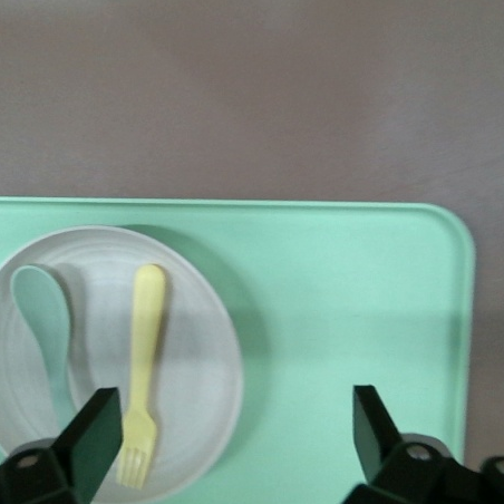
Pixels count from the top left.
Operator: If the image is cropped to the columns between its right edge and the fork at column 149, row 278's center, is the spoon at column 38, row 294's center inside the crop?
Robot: no
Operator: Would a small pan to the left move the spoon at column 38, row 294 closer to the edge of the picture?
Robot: no
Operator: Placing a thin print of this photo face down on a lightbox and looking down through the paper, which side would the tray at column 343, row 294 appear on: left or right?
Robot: left
